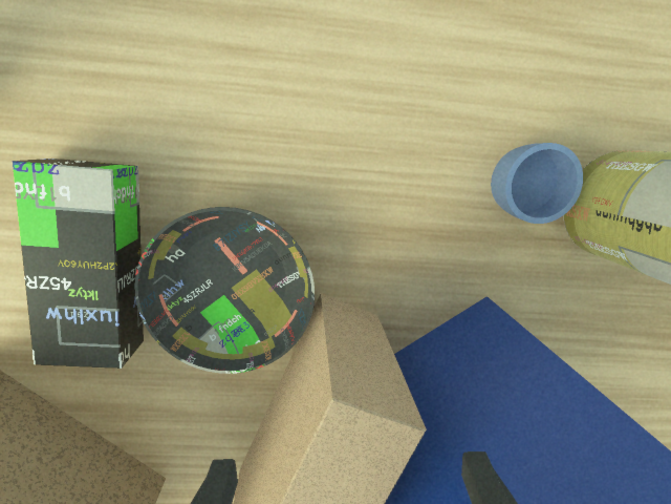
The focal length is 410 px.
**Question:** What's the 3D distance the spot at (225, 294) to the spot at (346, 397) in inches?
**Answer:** 5 in.

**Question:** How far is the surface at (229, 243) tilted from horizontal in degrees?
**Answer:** 0°.

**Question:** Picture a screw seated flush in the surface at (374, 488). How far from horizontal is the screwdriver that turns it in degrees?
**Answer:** 90°.

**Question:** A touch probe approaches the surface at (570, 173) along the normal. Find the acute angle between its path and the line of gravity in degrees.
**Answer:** 88°.

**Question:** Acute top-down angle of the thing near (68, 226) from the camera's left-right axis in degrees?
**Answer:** 85°.

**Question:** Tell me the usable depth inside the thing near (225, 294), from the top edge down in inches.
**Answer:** 1 in.

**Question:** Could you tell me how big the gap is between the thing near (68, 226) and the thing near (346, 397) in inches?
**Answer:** 4 in.

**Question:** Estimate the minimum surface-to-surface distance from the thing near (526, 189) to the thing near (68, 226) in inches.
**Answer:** 9 in.

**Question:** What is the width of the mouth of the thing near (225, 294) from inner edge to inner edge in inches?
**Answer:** 4 in.

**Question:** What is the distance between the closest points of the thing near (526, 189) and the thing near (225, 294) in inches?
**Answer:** 5 in.

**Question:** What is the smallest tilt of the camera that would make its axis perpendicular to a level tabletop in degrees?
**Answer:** 16°.

